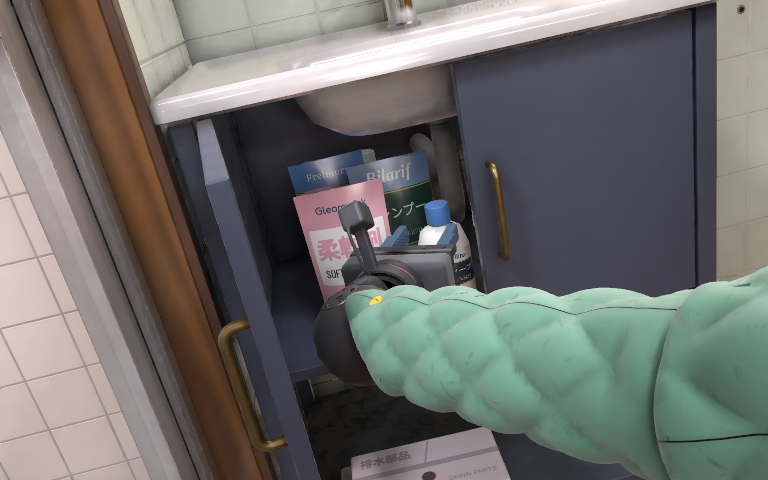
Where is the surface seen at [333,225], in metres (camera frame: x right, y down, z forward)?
(-0.062, -0.018, 0.787)

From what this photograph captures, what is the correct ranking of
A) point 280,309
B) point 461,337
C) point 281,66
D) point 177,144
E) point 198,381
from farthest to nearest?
point 280,309 > point 281,66 > point 198,381 > point 177,144 > point 461,337

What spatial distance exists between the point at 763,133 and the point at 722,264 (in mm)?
268

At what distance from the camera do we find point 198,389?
0.734 metres

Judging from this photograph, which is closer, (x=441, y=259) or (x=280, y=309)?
(x=441, y=259)

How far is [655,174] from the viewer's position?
0.748 metres

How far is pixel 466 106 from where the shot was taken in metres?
0.685

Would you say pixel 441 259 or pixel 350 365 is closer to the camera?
pixel 350 365

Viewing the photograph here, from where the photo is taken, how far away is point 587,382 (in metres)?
0.284

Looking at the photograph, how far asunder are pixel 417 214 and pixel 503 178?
0.600 ft

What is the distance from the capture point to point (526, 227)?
0.746 metres

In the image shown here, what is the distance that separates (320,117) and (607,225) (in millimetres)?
361

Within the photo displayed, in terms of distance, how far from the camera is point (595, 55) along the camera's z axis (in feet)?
2.255

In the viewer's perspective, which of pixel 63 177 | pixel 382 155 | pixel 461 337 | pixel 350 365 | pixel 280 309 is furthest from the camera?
pixel 382 155

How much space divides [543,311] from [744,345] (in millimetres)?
122

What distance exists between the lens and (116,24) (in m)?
0.589

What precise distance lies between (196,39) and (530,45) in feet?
1.832

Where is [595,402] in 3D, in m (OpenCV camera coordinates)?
(0.091, 0.070, 0.276)

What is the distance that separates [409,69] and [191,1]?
496 mm

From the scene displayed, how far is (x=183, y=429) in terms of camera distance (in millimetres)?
713

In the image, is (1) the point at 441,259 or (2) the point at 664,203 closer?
(1) the point at 441,259

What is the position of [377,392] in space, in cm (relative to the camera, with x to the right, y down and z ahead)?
(-1.2, 28.8, 121.1)

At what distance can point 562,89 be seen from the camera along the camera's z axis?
69.5 centimetres
